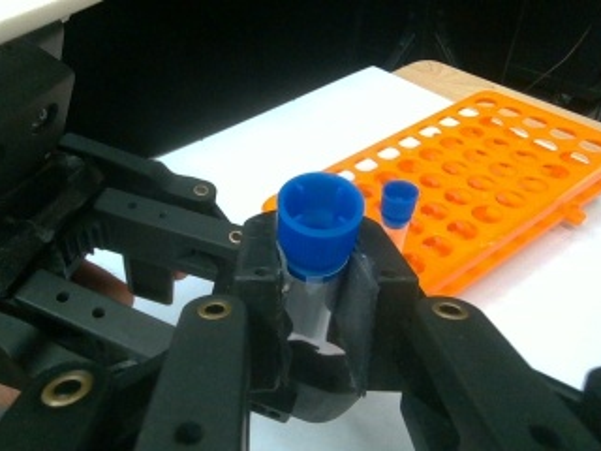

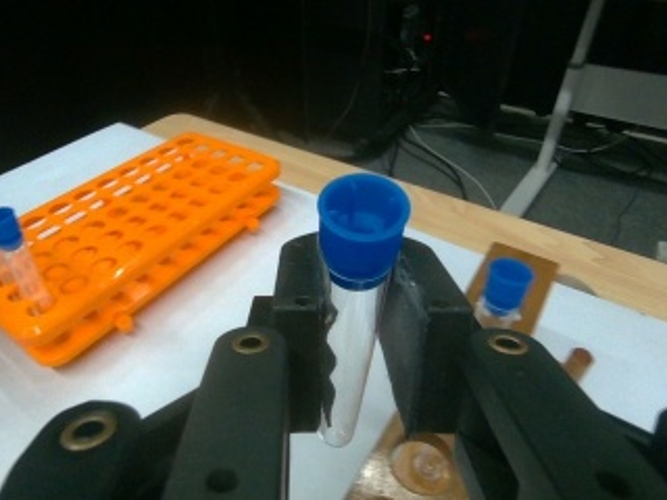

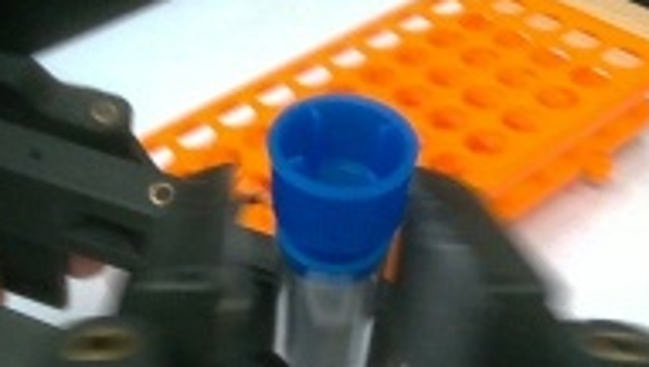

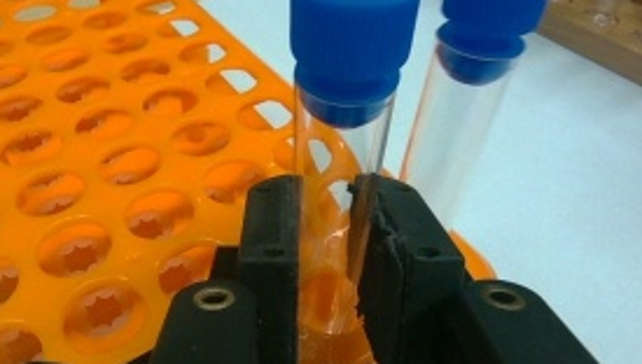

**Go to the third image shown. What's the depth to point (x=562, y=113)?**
32.9 cm

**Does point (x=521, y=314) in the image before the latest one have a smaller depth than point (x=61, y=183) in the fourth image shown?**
yes

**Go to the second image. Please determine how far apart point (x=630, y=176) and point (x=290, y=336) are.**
193.3 cm

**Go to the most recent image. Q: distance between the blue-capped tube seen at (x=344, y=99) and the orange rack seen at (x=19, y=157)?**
12.4 cm

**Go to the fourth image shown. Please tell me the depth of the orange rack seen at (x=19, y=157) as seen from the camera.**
14.3 cm

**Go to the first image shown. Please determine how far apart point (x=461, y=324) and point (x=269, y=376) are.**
3.7 cm

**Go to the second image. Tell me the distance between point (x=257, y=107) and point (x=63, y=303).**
144.0 cm

